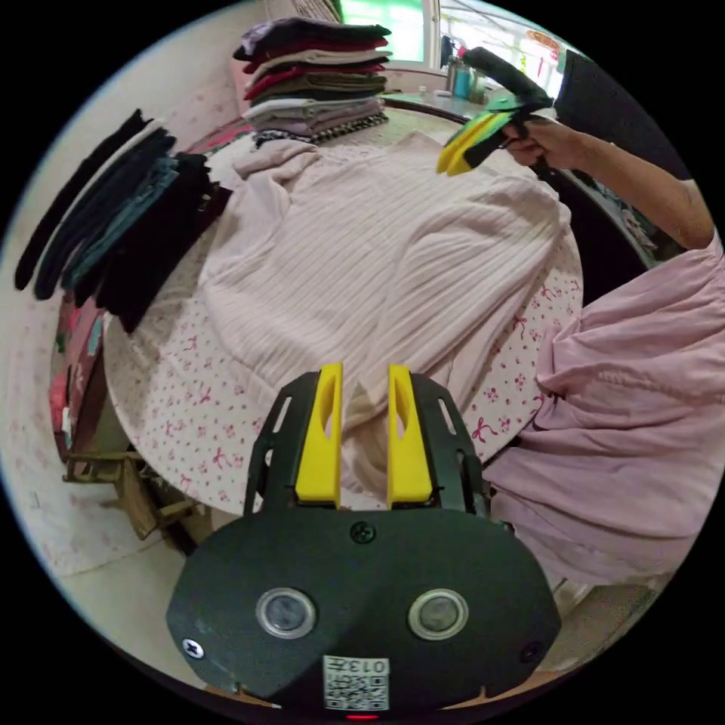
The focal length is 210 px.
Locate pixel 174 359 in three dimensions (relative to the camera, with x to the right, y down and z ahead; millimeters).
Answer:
(-309, -12, 260)

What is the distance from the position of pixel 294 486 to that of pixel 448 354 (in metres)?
0.193

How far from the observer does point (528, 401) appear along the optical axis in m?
0.218

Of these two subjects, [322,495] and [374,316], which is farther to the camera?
[374,316]

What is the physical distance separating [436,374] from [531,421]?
0.499 feet

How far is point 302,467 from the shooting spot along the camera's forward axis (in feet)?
0.221

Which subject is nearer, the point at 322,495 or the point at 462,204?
the point at 322,495

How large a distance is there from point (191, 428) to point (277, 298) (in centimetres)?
22.3

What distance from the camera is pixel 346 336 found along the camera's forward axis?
0.782 ft

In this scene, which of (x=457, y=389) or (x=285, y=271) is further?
(x=285, y=271)

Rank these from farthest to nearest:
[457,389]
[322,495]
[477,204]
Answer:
[477,204], [457,389], [322,495]

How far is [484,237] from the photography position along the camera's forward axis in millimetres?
239

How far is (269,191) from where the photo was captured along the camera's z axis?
29.8 cm

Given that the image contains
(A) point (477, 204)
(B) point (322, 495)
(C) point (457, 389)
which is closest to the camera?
(B) point (322, 495)

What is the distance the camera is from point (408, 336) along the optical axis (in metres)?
0.207

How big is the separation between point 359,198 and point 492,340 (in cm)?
31.6

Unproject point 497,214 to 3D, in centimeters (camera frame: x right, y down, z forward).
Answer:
(21.1, -24.2, 24.7)

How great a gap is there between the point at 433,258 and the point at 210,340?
1.054ft

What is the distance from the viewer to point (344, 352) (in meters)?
0.233

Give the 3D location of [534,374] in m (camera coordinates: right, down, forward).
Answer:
(0.219, 0.010, 0.223)

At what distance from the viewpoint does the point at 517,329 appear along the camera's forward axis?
237mm

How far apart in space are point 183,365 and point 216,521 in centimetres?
129.2

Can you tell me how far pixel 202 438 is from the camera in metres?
0.233
